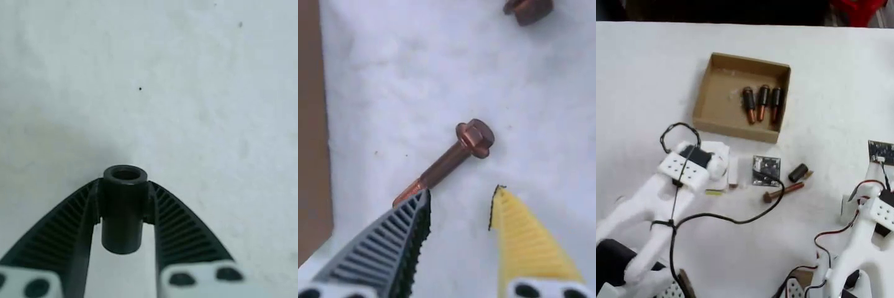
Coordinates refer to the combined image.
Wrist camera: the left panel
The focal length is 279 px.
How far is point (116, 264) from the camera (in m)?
0.152
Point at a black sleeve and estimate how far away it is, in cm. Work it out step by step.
Pixel: (124, 214)
Opposite edges: (127, 165), (127, 254)
Size in pixels = 254 - 165 = 89 px
Actual size ≈ 4.0 cm
Distance from the camera = focal length · actual size / size in pixels = 279 · 4.0 / 89 = 12.5 cm
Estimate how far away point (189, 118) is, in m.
0.133
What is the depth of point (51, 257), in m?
0.085
